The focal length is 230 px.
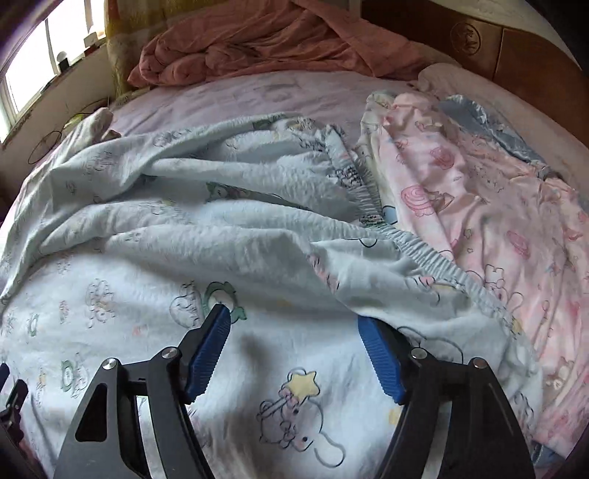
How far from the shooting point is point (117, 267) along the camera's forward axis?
0.158m

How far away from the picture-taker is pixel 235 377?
0.353 feet

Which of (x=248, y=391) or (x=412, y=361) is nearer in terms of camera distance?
(x=412, y=361)

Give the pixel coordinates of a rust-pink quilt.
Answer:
[257, 40]

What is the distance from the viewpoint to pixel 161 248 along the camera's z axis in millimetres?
130

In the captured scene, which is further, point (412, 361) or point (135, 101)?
point (135, 101)

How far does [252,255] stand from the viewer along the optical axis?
0.387 feet

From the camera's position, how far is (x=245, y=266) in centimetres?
11.9

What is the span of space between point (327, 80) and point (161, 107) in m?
0.388

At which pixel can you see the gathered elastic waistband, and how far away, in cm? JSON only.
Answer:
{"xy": [423, 251], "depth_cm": 11.3}

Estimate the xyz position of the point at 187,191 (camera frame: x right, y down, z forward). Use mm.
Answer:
(-100, -54, 192)

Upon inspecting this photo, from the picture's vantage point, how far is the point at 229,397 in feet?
0.326

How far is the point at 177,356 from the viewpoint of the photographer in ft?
0.225

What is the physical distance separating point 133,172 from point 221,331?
0.212 meters

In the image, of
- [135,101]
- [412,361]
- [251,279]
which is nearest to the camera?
[412,361]

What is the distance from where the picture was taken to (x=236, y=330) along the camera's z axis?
4.95 inches

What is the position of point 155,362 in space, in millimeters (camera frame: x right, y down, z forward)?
(-51, 41, 64)

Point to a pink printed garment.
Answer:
(496,220)

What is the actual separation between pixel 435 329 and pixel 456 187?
0.134 meters

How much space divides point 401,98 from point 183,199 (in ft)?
1.065
